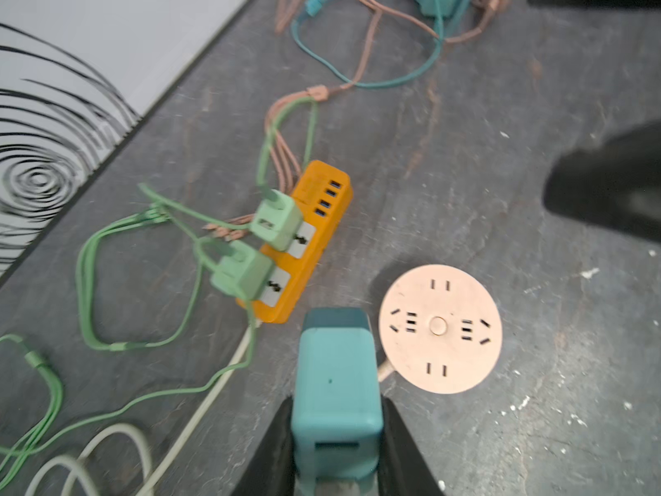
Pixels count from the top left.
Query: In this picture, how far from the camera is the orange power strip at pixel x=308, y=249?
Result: 0.272m
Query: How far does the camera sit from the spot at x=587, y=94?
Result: 0.284m
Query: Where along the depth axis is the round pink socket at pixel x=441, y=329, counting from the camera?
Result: 0.234m
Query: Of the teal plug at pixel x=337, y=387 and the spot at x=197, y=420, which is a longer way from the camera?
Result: the spot at x=197, y=420
